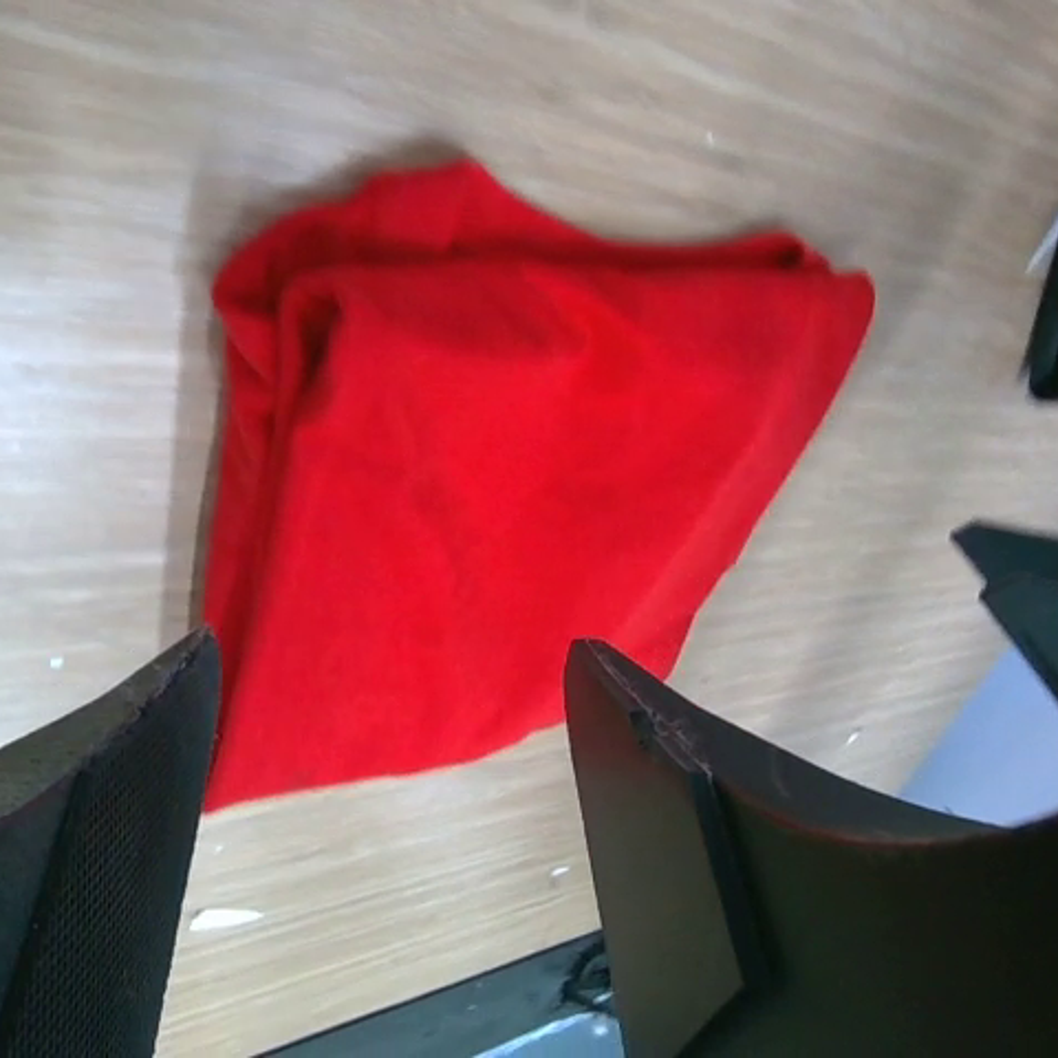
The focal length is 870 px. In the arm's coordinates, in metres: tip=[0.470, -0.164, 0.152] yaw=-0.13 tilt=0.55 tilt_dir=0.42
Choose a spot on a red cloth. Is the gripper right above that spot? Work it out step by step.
Red cloth: pixel (512, 428)
Going straight down, the gripper lands at: (184, 364)
Offset right in the image: about 0.093 m
Offset up in the image: about -0.029 m
Image right, in the arm's axes = (cos(yaw), sin(yaw)) = (cos(-0.13), sin(-0.13)) = (0.992, -0.130)
Image up, in the arm's axes = (-sin(yaw), cos(yaw)) = (0.130, 0.992)
Move = offset right * image right + offset up * image up = 0.093 * (0.992, -0.130) + (-0.029) * (0.130, 0.992) = (0.088, -0.041) m
Goal = tip + move = (0.470, -0.164) + (0.088, -0.041) = (0.558, -0.205) m
Distance to move = sqrt(0.088^2 + (-0.041)^2) = 0.097 m
Lined up (within 0.02 m)? 0.097 >= 0.02, so no
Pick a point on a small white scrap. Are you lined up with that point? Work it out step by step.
Small white scrap: pixel (208, 920)
Going straight down, the gripper lands at: (184, 364)
Offset right in the image: about -0.026 m (as if seen from straight overhead; perspective puts the point's pixel right of the landing spot)
Offset up in the image: about -0.278 m
Image right, in the arm's axes = (cos(yaw), sin(yaw)) = (cos(-0.13), sin(-0.13)) = (0.992, -0.130)
Image up, in the arm's axes = (-sin(yaw), cos(yaw)) = (0.130, 0.992)
Move = offset right * image right + offset up * image up = -0.026 * (0.992, -0.130) + (-0.278) * (0.130, 0.992) = (-0.062, -0.272) m
Goal = tip + move = (0.470, -0.164) + (-0.062, -0.272) = (0.408, -0.436) m
Distance to move = sqrt((-0.062)^2 + (-0.272)^2) = 0.279 m
Lined up (within 0.02 m)? 0.279 >= 0.02, so no
